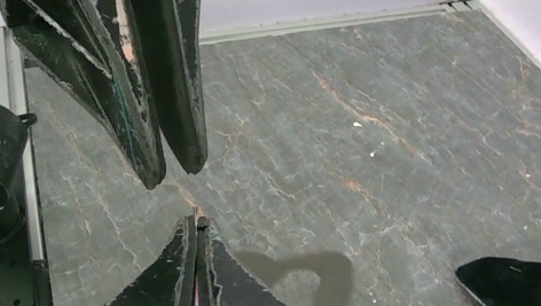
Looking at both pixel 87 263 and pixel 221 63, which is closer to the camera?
pixel 87 263

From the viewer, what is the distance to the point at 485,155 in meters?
0.634

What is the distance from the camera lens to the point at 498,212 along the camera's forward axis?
57.9cm

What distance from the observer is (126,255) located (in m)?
0.460

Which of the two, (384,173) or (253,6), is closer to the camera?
(384,173)

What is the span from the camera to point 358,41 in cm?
73.6

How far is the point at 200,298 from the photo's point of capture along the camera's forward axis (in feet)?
0.287

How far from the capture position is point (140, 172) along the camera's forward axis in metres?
0.154

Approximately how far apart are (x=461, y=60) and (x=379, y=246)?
35.8 cm

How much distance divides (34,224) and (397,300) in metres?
0.359

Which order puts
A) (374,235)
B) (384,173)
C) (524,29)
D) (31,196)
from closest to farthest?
(31,196)
(374,235)
(384,173)
(524,29)

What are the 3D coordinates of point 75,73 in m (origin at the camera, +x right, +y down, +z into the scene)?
(-0.068, -0.027, 0.165)

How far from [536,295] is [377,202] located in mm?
171

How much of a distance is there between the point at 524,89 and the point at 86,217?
60.3 cm

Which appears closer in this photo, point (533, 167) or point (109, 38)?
point (109, 38)

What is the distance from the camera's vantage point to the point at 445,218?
0.561 meters

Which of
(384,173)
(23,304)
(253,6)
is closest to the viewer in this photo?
(23,304)

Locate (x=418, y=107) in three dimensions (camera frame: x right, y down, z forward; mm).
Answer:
(187, -58, 670)

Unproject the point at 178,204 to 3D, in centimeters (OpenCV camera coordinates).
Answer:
(-9.7, 5.4, 50.7)

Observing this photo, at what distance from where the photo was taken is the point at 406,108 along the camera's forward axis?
2.177 feet

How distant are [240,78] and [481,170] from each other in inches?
12.20

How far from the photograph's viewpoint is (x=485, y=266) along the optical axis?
487mm

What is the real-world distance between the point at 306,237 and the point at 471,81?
1.191ft
